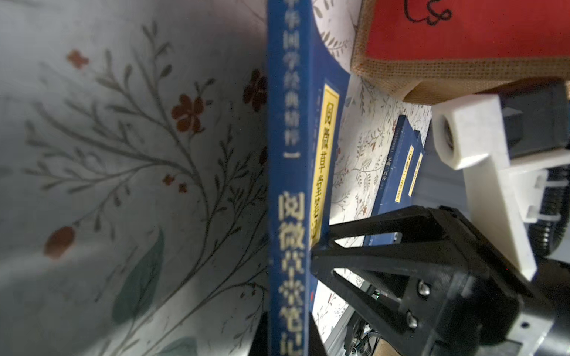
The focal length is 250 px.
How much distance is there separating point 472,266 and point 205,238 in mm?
123

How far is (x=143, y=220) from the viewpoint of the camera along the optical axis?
81 millimetres

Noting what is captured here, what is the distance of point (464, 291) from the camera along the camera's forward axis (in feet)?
0.38

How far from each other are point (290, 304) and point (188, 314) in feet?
0.24

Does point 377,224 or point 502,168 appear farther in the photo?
point 377,224

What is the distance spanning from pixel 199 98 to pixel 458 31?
0.545 feet

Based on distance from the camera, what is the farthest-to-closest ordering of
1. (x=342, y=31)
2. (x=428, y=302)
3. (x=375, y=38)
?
(x=375, y=38)
(x=342, y=31)
(x=428, y=302)

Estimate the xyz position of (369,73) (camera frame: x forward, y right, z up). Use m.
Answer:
(0.187, 0.062, 0.073)

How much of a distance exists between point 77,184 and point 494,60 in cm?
20.9

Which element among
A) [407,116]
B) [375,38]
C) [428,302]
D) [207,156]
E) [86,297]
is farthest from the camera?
[407,116]

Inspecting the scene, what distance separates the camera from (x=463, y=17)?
0.15 m

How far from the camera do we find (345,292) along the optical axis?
14.8 centimetres

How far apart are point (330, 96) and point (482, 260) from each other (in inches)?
4.15

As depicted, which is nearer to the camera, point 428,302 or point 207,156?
point 207,156

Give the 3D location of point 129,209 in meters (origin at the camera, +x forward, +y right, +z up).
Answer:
(0.077, -0.048, -0.009)

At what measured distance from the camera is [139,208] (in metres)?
0.08

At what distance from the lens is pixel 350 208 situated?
10.22 inches

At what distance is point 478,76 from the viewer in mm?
155

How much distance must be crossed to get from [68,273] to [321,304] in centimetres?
23.3

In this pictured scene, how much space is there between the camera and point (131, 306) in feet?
0.28

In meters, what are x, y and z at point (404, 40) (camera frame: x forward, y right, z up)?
(0.173, 0.082, 0.088)

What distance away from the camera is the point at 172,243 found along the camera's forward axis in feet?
0.30

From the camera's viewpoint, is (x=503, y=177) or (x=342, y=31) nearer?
(x=503, y=177)
